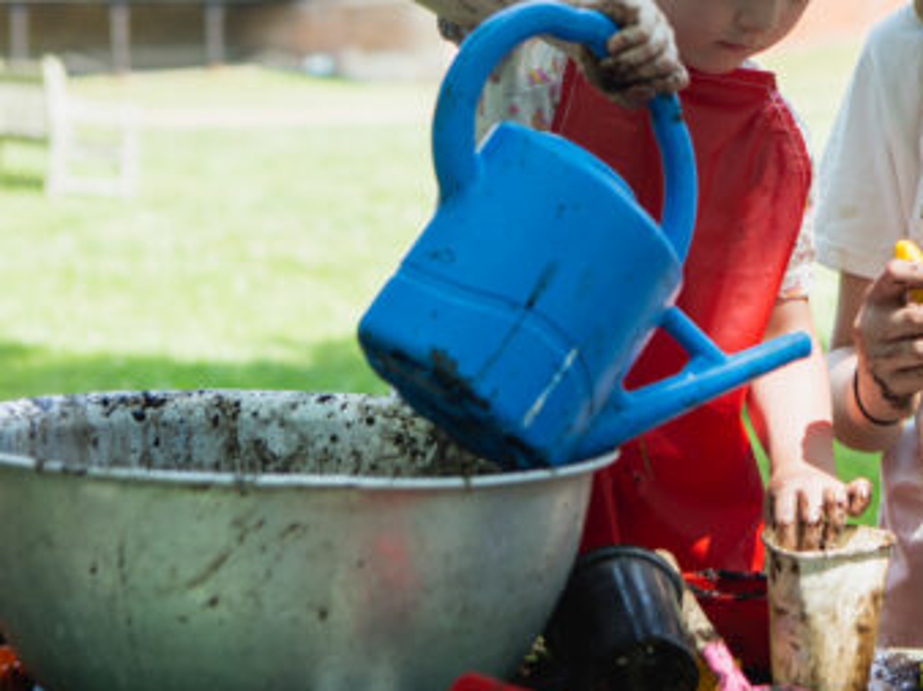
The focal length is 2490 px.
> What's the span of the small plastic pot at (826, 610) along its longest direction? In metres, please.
0.093
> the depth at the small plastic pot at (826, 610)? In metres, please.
1.401
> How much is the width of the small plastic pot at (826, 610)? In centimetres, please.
6.5
